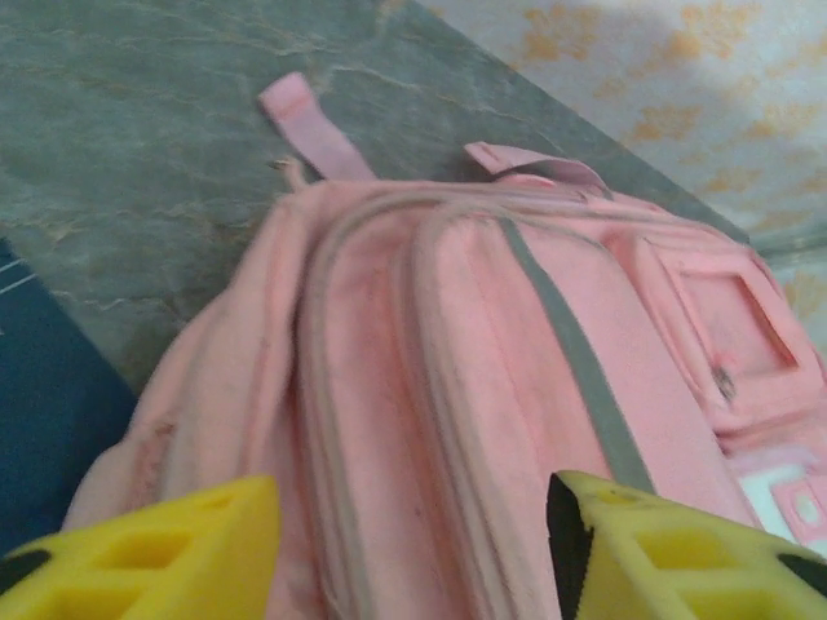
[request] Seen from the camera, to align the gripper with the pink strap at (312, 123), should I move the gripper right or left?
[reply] left
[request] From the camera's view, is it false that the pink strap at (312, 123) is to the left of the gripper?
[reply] no
